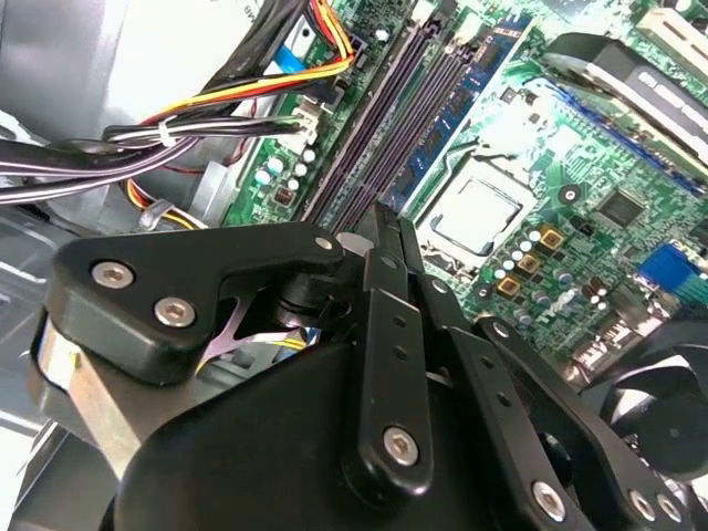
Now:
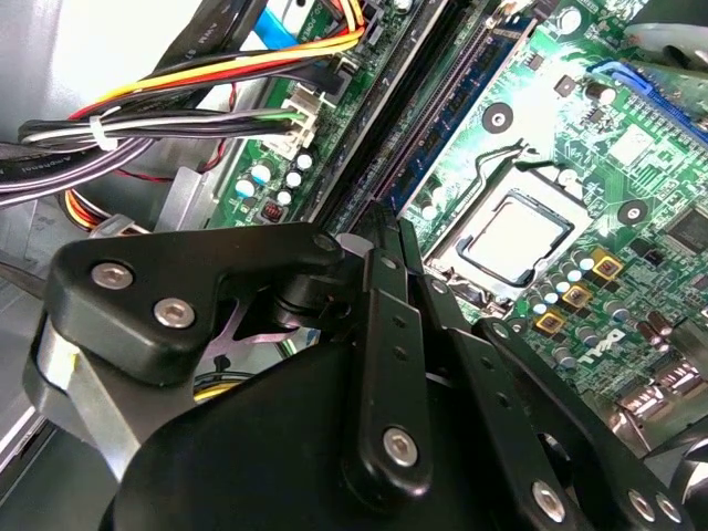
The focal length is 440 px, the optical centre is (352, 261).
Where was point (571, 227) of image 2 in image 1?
[520, 206]
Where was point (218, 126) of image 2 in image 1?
[246, 128]
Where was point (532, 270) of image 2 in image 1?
[492, 242]
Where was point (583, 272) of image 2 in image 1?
[533, 243]
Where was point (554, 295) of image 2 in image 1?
[511, 263]
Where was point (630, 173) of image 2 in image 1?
[564, 162]
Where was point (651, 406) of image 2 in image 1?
[597, 359]
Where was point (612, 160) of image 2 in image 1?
[550, 153]
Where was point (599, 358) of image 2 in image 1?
[553, 318]
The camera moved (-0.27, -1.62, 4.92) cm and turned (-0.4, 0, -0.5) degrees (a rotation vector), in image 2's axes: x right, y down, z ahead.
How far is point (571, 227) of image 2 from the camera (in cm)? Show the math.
Match in image 1: (520, 206)
Lens distortion: small
Without the rotation = (520, 206) rotated by (0.4, 0, 0.5) degrees = (521, 204)
Disparity in x = 521 - 571 = -50 px
Pixels from centre = 521 - 352 = 169 px
Depth = (focal length * move right - pixels from centre * move ahead) / disparity = (440 * (-0.27) - 169 * 4.92) / (-50) = (-118.8 - 831.48) / (-50) = -950.28 / (-50) = 19.0 cm
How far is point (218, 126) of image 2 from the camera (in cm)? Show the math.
Match in image 1: (246, 128)
Lens distortion: small
Without the rotation = (246, 128) rotated by (0.4, 0, 0.5) degrees = (247, 124)
Disparity in x = 247 - 218 = 29 px
Pixels from centre = 247 - 352 = -105 px
Depth = (focal length * move right - pixels from centre * move ahead) / disparity = (440 * (-0.27) - (-105) * 4.92) / 29 = (-118.8 - (-516.6)) / 29 = 397.8 / 29 = 13.7 cm
